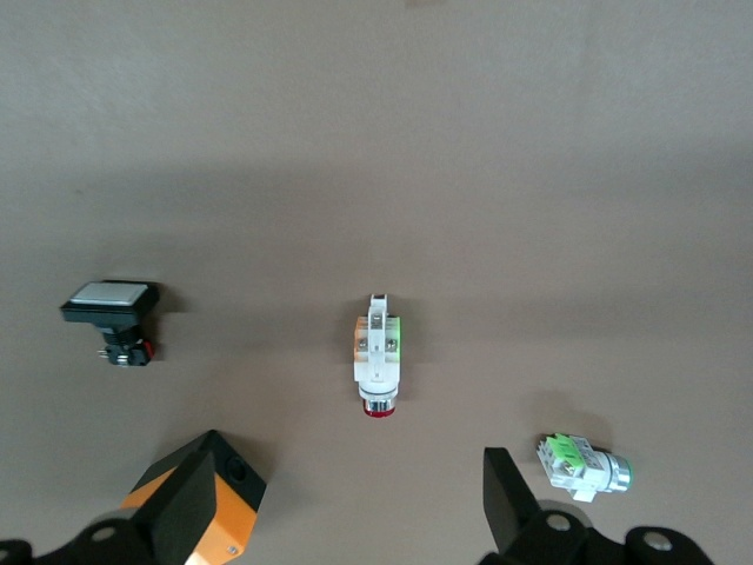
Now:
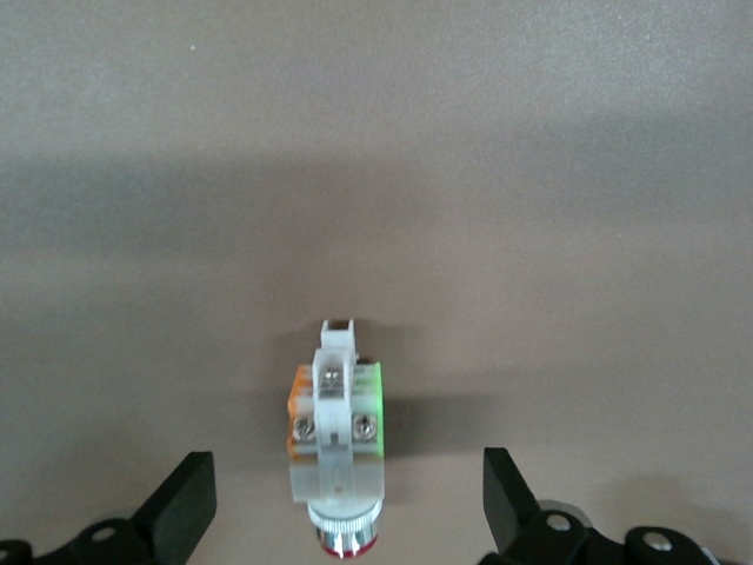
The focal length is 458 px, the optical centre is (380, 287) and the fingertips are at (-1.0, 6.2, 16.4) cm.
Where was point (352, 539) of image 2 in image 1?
[380, 406]
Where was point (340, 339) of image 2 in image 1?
[380, 303]
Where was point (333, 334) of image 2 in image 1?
[377, 300]
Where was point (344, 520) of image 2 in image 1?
[378, 394]
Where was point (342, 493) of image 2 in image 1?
[379, 378]
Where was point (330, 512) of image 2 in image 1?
[371, 390]
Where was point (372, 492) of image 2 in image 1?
[394, 380]
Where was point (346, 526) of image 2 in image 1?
[379, 398]
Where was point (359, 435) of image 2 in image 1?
[388, 348]
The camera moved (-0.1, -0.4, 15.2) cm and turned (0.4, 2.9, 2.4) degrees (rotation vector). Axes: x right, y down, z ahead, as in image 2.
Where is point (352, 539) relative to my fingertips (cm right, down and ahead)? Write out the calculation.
Same point in image 1: (380, 406)
Lens distortion: small
Without the rotation = (380, 406) rotated by (-0.4, -2.9, -2.4) degrees = (362, 410)
Disparity in y = 410 − 539 = -129 px
Pixels from centre = 410 − 287 = 123 px
Depth = (focal length × move down − pixels from centre × move ahead) / disparity = (458 × (-0.4) − 123 × 15.2) / (-129) = (-183.2 − 1869.6) / (-129) = -2052.8 / (-129) = 15.9 cm
Right of the camera = (x − centre x) × depth / focal length = (352 − 380) × 15.9 / 458 = -1.0 cm
Down from the camera = (y − centre y) × depth / focal length = (539 − 287) × 15.9 / 458 = 8.7 cm
Offset = (right, down, depth) − fingertips = (-1.0, 8.7, 15.9) − (-1.0, 6.2, 16.4) = (0.0, 2.5, -0.5) cm
Would closing now pinch that exact spot? no
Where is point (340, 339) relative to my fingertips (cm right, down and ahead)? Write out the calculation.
Same point in image 1: (380, 303)
Lens distortion: small
Without the rotation = (380, 303) rotated by (-0.4, -2.9, -2.4) degrees = (358, 307)
Disparity in y = 307 − 339 = -32 px
Pixels from centre = 307 − 287 = 20 px
Depth = (focal length × move down − pixels from centre × move ahead) / disparity = (458 × (-0.4) − 20 × 15.2) / (-32) = (-183.2 − 304) / (-32) = -487.2 / (-32) = 15.2 cm
Right of the camera = (x − centre x) × depth / focal length = (340 − 380) × 15.2 / 458 = -1.3 cm
Down from the camera = (y − centre y) × depth / focal length = (339 − 287) × 15.2 / 458 = 1.7 cm
Offset = (right, down, depth) − fingertips = (-1.3, 1.7, 15.2) − (-1.0, 6.2, 16.4) = (-0.3, -4.5, -1.2) cm
Would closing now pinch that exact spot? no
